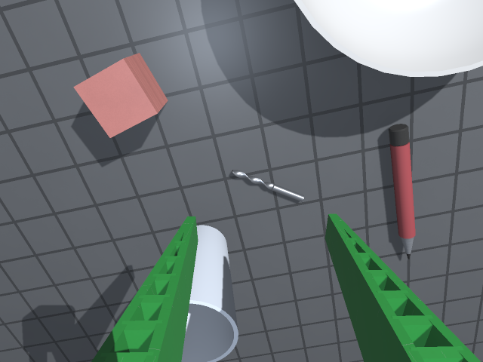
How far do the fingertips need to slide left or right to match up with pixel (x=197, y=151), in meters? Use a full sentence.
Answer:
Compared with the fingertips, pixel (x=197, y=151) sits off to the side by 0.046 meters to the left.
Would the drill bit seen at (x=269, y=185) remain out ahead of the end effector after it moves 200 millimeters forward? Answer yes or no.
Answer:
no
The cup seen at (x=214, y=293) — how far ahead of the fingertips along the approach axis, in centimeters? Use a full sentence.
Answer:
For the fingertips to be even with the cup seen at (x=214, y=293), the arm must advance 3.2 centimeters.
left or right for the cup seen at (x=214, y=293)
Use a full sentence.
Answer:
With the gripper as reference, the cup seen at (x=214, y=293) sits to the left.
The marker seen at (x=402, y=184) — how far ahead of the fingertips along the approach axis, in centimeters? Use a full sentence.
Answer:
Projected onto the approach axis, the distance from the fingertips to the marker seen at (x=402, y=184) comes to 10.9 centimeters.
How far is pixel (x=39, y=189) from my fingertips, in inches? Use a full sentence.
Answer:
Pixel (x=39, y=189) sits 8.9 inches from the gripper's fingertips.
